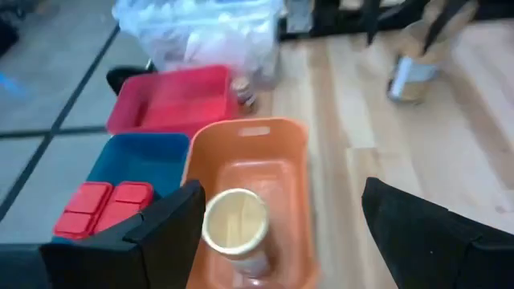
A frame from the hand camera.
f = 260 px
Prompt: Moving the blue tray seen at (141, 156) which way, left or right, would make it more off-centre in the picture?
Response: left

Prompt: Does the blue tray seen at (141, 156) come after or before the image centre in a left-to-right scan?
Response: before

